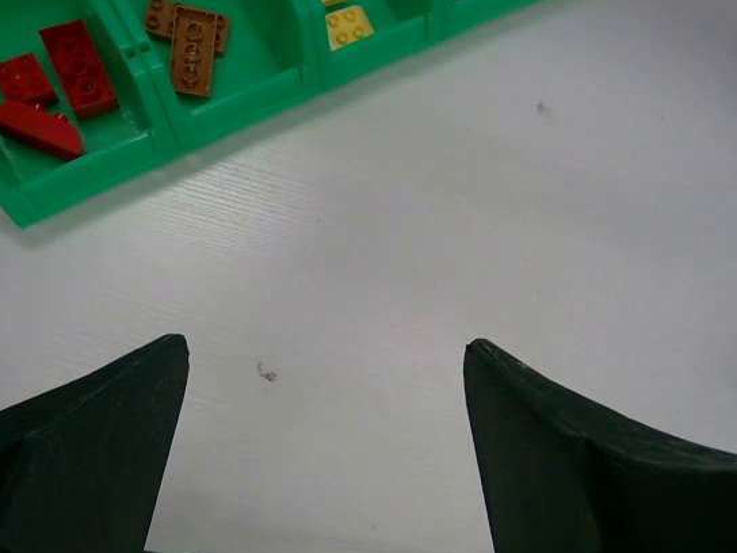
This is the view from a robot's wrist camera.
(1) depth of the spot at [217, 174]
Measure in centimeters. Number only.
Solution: 40.8
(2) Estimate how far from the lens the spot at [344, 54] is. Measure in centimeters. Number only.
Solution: 39.9
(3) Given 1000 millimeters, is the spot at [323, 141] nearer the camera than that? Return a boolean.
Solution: True
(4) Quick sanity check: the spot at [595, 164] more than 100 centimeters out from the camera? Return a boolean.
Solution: False
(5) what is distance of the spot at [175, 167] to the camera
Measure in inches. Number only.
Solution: 15.7
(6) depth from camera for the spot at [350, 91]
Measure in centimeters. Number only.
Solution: 45.0
